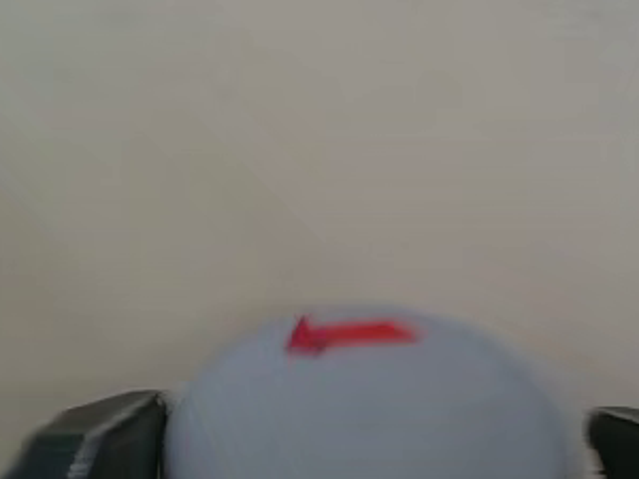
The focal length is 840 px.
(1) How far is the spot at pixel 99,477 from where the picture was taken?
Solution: 72 millimeters
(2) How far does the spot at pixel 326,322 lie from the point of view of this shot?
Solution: 110 millimeters
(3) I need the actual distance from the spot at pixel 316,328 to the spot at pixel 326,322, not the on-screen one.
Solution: 2 millimeters
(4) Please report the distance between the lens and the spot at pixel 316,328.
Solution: 108 millimeters
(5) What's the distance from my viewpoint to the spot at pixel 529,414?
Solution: 94 millimeters
